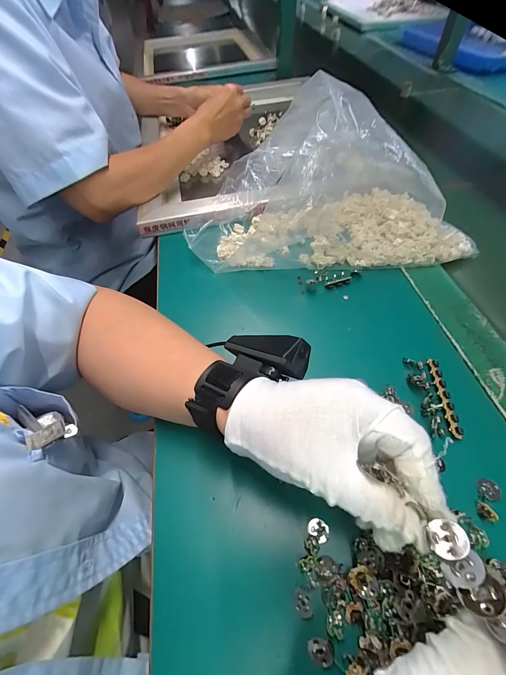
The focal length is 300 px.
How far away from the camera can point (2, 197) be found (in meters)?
0.475

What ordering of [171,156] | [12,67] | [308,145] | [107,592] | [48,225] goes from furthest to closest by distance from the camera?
[48,225]
[171,156]
[12,67]
[308,145]
[107,592]

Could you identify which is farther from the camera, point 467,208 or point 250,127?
point 250,127

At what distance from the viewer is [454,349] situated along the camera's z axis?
0.303m

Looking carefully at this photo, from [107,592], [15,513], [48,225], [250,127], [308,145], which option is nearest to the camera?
[15,513]

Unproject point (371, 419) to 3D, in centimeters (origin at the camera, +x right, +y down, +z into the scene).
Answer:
(6.3, 4.3, 15.6)

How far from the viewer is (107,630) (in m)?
0.219

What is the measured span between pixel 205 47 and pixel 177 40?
117 millimetres

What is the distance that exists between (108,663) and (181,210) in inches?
18.38

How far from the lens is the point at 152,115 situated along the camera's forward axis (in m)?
0.664

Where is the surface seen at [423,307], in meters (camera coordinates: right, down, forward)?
(0.193, -0.033, 0.335)

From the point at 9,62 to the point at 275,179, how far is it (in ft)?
1.026

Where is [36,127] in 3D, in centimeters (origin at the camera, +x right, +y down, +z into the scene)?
(-24.7, -24.1, 34.3)

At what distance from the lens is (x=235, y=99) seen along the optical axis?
0.490 m

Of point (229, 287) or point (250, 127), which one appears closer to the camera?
point (229, 287)

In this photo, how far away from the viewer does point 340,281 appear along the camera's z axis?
0.363 metres

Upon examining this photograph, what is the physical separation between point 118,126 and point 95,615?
661mm

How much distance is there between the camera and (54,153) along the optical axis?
0.356 m

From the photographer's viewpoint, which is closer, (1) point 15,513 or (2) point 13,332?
(1) point 15,513

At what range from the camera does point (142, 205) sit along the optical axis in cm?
44.6

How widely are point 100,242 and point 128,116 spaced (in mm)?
222

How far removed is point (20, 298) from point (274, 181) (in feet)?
1.075

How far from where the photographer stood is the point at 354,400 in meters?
0.161
